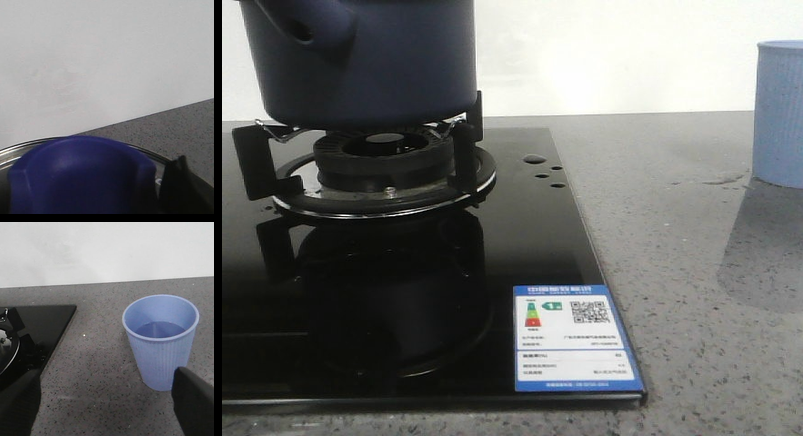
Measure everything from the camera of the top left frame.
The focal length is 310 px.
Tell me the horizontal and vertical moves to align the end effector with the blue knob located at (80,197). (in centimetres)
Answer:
0.2 to the right, 0.8 down
